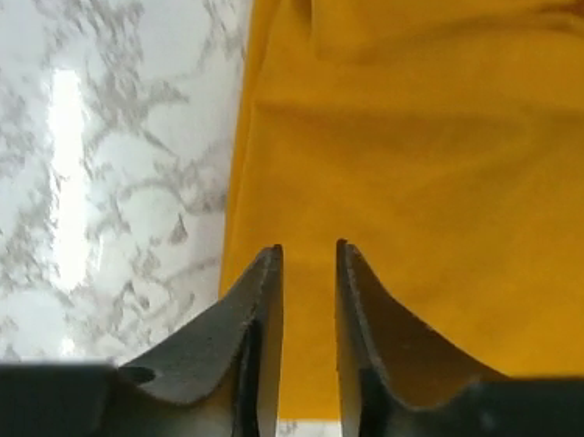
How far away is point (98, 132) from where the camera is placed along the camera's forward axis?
0.220 m

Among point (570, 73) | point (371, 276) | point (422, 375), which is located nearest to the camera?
point (422, 375)

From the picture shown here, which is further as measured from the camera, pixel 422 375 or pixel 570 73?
pixel 570 73

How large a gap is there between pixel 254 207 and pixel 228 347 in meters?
0.128

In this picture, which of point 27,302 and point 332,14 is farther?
point 27,302

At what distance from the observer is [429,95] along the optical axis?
210 millimetres

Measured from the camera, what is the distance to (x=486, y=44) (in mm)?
185

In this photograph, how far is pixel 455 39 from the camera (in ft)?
0.597

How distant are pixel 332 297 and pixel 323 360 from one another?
0.025 m

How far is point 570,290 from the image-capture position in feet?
0.832

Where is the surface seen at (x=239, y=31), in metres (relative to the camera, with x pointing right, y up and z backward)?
(-0.019, 0.067, -0.215)

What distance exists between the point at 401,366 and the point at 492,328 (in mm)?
188

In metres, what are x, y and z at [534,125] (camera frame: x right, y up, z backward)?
(0.092, 0.035, -0.225)

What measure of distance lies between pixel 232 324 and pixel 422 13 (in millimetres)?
118

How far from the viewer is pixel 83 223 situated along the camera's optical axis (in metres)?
0.229

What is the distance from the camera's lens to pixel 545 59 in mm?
193

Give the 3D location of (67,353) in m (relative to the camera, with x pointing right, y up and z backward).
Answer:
(-0.087, -0.053, -0.244)

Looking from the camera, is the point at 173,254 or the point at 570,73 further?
the point at 173,254

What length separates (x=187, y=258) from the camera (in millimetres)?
238

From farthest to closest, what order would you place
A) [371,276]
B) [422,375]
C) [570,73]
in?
1. [570,73]
2. [371,276]
3. [422,375]

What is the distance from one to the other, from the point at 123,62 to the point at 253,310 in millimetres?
140

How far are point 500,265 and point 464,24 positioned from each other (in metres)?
0.108

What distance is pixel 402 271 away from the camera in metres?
0.235
